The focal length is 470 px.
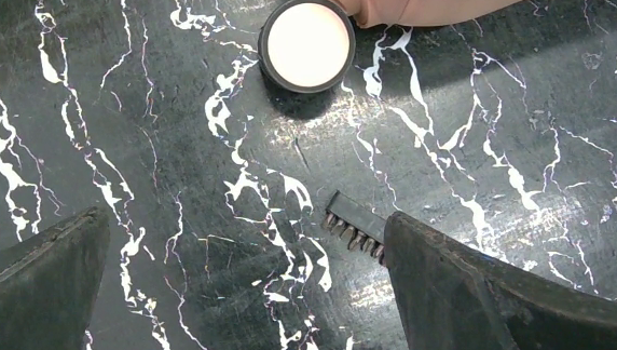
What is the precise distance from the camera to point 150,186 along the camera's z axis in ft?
1.000

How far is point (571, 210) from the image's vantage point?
0.317 m

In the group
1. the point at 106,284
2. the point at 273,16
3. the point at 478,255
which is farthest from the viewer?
the point at 106,284

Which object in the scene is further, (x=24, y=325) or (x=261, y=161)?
(x=261, y=161)

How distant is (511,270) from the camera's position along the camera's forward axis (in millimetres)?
102

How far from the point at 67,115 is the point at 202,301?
15.9 centimetres

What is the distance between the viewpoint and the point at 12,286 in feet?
0.277

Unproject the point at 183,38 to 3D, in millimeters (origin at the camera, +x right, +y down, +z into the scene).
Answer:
(-87, -95, 313)

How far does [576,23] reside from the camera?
12.85 inches

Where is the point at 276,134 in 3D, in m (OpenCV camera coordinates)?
(-0.022, -0.027, 0.311)

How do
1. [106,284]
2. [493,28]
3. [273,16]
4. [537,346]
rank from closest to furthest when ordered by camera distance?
[537,346] < [273,16] < [106,284] < [493,28]

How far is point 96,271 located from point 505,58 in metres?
0.289

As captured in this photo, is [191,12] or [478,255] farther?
[191,12]

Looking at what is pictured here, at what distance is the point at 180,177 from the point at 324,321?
0.434 ft

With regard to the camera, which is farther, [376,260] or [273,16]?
[376,260]

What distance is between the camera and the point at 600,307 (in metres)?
0.081

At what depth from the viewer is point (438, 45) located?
321mm

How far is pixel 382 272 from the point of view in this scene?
30.8cm

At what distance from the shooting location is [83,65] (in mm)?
309

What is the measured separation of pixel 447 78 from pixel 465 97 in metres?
0.017

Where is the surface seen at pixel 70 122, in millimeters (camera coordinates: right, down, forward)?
(-165, -36, 305)

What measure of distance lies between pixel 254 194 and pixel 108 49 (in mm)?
145

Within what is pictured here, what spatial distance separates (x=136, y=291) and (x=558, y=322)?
0.278 m
